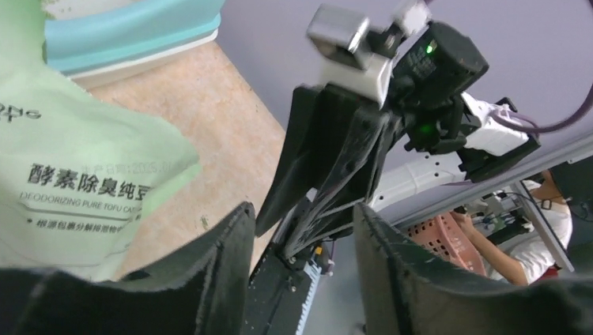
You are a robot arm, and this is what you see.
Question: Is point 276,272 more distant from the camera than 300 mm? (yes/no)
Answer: yes

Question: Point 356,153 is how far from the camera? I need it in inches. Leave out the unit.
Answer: 9.8

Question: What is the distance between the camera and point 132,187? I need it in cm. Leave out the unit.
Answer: 24.2

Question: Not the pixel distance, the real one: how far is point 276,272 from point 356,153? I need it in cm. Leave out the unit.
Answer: 40.3

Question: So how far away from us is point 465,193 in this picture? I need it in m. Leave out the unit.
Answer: 0.873

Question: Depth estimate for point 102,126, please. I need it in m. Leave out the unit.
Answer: 0.236

